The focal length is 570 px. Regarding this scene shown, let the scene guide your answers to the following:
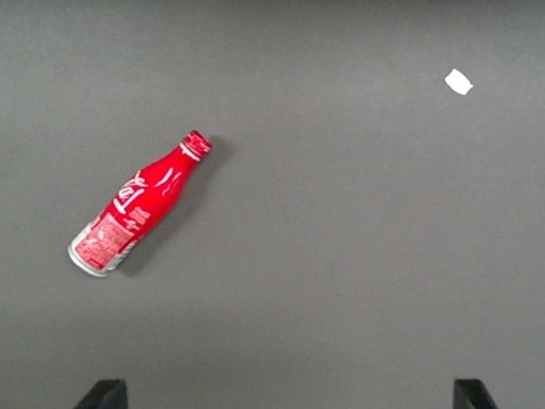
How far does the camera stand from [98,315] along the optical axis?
62.4 cm

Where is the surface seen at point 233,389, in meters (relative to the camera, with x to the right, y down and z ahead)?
(-0.042, 0.201, 0.627)

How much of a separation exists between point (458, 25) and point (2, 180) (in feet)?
1.604

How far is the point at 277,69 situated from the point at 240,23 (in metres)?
0.058

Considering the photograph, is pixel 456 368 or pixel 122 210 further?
pixel 456 368

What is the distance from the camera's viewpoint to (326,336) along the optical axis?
0.608 metres

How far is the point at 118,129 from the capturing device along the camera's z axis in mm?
595

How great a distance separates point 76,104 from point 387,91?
315 mm

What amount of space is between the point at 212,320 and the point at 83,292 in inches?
5.44

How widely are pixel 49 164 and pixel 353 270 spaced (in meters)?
0.331

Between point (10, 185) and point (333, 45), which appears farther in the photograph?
point (10, 185)

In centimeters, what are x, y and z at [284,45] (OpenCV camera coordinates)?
(1.2, -16.1, 57.1)

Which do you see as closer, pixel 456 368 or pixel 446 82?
pixel 446 82

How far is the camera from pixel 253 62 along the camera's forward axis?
0.576 m

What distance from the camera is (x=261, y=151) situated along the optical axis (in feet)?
1.923

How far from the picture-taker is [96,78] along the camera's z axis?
0.591 metres

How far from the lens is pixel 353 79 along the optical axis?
56.9cm

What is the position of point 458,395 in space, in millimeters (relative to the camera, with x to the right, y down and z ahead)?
(45, 46, 135)

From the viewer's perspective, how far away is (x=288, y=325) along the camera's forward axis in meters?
0.610

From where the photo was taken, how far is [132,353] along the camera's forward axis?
24.73 inches

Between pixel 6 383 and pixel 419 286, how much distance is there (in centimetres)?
45.3
